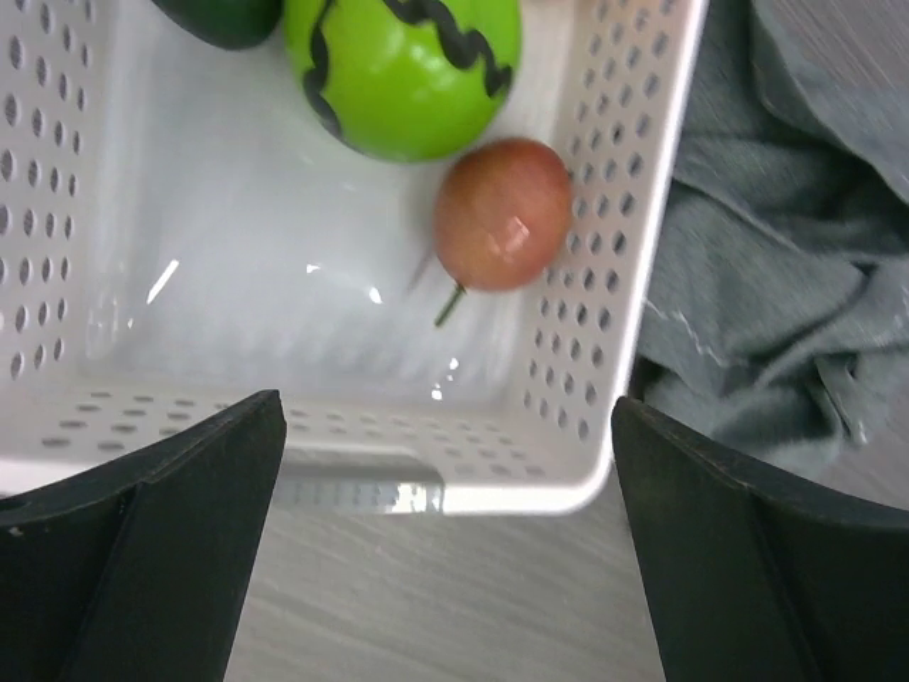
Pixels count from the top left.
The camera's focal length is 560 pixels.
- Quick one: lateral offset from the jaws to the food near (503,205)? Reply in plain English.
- The horizontal offset in the image from the tool tip to the food near (503,205) is 2.0 centimeters to the right.
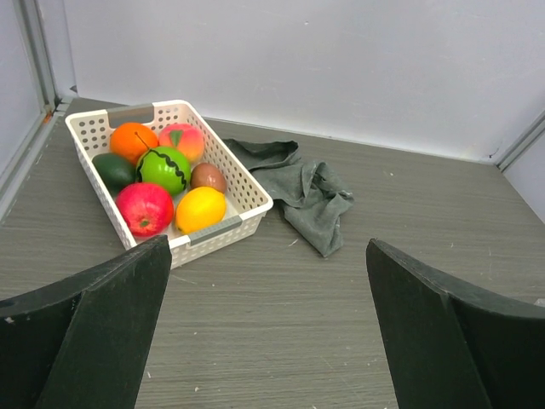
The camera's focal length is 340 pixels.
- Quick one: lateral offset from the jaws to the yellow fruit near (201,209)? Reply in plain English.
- The horizontal offset in the image from the tool tip to the yellow fruit near (201,209) is 10.2 centimeters to the left.
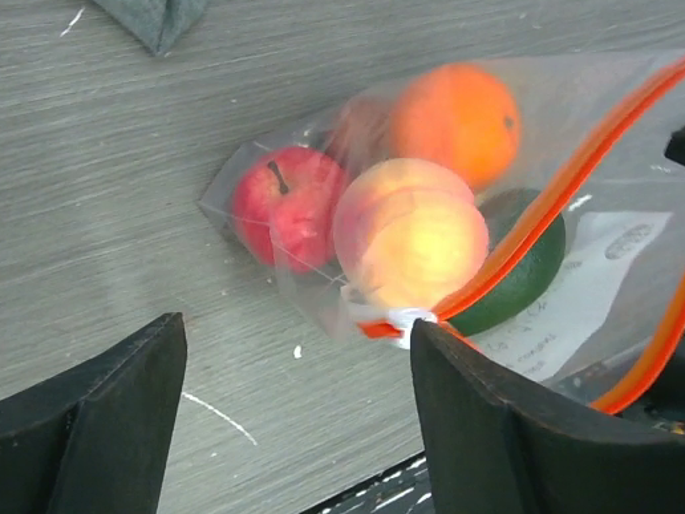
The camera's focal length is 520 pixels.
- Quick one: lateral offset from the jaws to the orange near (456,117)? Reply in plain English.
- The horizontal offset in the image from the tool tip to the orange near (456,117) is 8.5 centimeters to the right.
